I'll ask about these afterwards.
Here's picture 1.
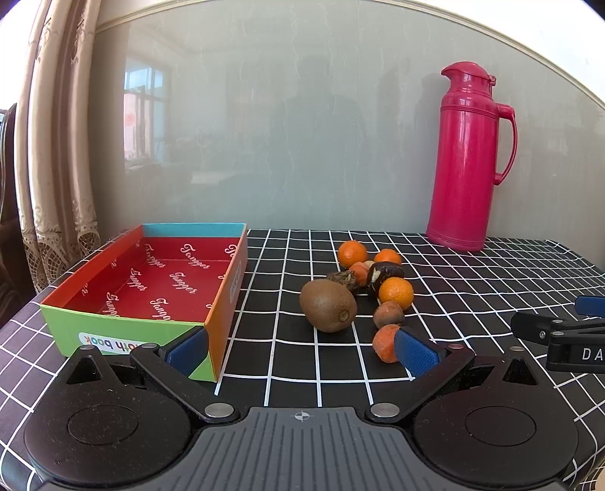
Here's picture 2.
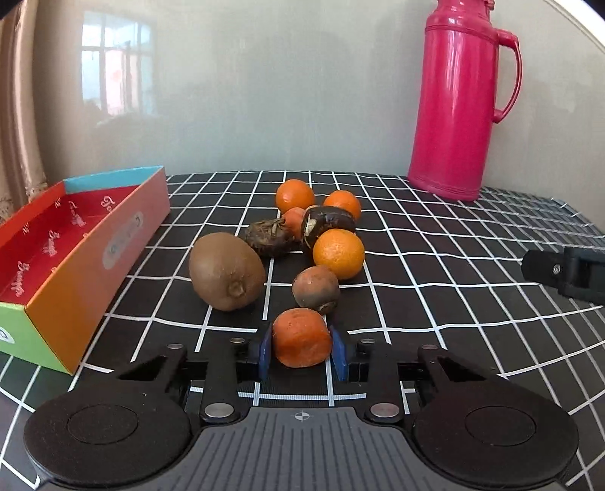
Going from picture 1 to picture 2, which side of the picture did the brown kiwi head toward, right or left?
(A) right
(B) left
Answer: (B)
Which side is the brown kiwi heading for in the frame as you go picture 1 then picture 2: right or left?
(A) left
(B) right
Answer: (A)
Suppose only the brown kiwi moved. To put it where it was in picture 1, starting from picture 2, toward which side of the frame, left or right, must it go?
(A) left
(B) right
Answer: (B)
